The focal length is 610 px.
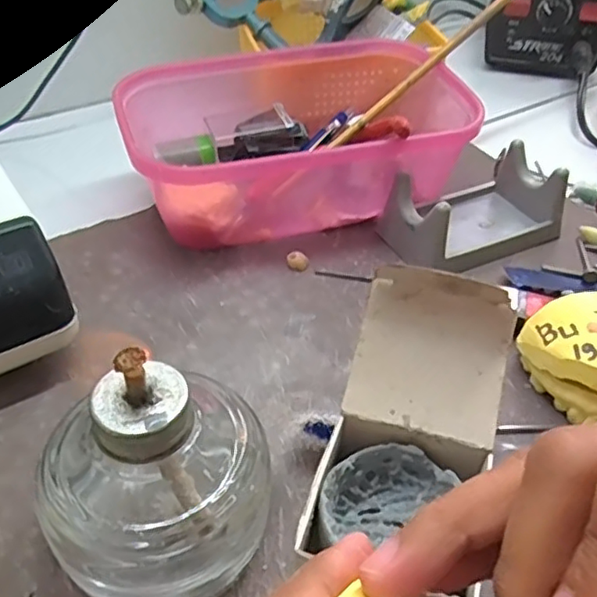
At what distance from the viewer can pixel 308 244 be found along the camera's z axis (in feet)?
1.144

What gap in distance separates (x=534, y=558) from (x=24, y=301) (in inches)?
7.89

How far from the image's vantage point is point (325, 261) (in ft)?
1.108

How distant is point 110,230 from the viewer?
359mm

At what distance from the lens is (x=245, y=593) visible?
0.672 feet

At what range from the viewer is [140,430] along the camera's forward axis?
0.567ft

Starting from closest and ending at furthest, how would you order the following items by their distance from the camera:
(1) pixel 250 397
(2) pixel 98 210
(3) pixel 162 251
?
(1) pixel 250 397 < (3) pixel 162 251 < (2) pixel 98 210

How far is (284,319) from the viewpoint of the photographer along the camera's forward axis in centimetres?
30.3

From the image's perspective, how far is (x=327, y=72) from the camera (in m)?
0.401

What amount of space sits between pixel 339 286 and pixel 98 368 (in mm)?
127

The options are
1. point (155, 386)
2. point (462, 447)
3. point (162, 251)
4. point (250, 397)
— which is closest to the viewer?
point (155, 386)

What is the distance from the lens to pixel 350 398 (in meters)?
0.218

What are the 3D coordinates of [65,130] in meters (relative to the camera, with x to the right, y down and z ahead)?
(-0.173, -0.124, 0.454)

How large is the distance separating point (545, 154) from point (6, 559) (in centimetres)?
46.7

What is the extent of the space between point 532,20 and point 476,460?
445 mm

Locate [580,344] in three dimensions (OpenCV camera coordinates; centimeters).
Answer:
(11.6, 1.9, 25.2)

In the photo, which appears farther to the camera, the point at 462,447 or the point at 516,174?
the point at 516,174

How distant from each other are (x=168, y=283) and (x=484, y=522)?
221 millimetres

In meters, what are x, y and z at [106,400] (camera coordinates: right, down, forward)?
(-0.056, 0.030, 0.178)

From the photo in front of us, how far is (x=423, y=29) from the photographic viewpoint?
1.428 feet

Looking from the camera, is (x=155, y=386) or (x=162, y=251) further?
(x=162, y=251)

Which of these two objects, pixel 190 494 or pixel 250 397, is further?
pixel 250 397
